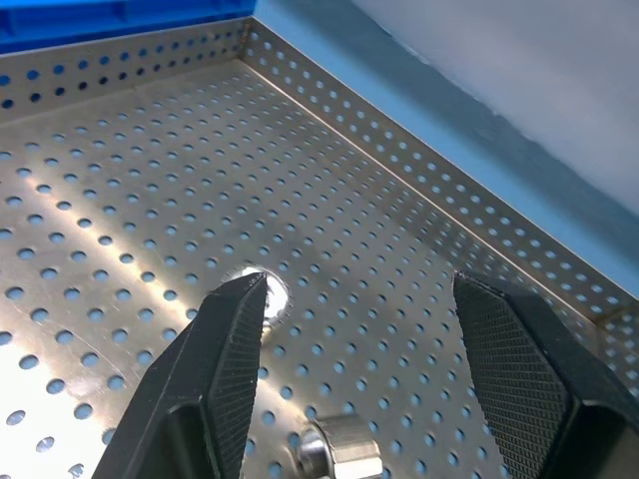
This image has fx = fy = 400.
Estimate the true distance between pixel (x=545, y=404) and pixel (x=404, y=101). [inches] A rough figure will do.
18 inches
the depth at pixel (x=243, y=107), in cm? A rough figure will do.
37 centimetres
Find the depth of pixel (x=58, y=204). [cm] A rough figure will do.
22 centimetres
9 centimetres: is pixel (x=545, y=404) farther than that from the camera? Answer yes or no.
No
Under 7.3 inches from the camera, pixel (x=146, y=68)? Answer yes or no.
No
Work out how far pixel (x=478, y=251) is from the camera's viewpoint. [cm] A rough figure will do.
38 centimetres
